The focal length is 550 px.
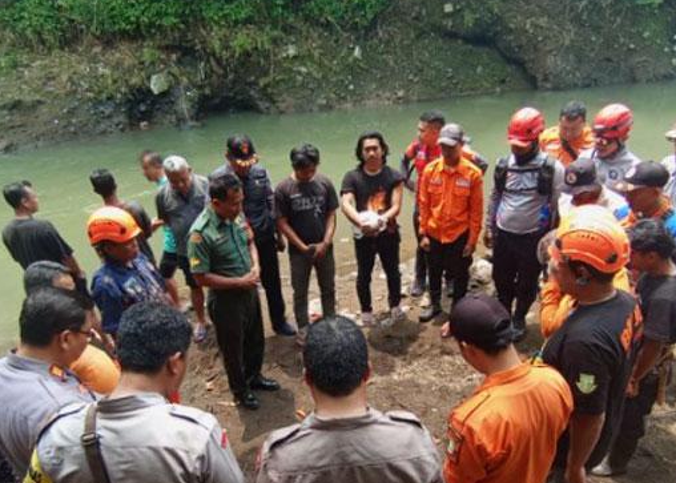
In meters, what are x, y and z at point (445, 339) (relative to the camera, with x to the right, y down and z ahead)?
(0.97, 0.89, 4.90)

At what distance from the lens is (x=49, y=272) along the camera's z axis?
3052 millimetres

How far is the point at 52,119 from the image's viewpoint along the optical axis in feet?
41.3

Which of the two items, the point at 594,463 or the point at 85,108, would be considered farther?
the point at 85,108

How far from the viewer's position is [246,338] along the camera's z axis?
422cm

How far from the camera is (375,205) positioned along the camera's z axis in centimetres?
491

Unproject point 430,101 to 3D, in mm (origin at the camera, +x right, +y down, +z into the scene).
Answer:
(2579, -3860, 15252)

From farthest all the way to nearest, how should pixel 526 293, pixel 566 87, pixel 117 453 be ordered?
pixel 566 87, pixel 526 293, pixel 117 453

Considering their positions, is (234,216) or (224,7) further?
(224,7)

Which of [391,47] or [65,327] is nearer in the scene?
[65,327]

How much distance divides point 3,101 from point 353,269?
9.78 metres

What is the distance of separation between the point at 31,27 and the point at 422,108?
9.63 meters

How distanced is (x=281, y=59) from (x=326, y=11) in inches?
81.4

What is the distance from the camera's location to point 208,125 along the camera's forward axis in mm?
13768

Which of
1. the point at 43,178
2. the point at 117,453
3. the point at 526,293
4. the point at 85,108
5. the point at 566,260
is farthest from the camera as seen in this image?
the point at 85,108

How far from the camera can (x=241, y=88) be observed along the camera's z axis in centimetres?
1439

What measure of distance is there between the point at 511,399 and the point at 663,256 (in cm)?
138

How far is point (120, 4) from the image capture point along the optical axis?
44.7 ft

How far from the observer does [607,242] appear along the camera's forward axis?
2088 mm

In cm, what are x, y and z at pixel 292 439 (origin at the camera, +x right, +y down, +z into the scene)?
(-14, 62, 171)

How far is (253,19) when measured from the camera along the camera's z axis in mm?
14735

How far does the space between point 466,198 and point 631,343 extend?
2.45 m

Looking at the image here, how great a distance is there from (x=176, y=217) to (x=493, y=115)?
1070 centimetres
